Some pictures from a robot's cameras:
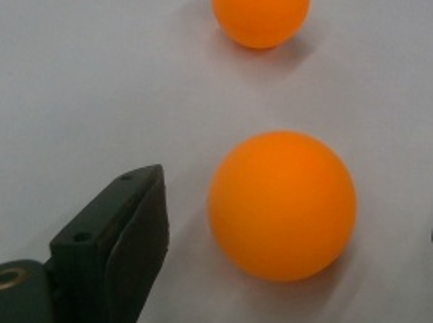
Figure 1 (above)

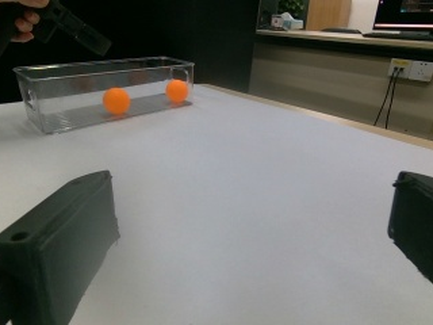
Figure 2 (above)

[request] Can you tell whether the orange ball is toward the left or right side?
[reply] Left
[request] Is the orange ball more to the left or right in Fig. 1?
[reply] Right
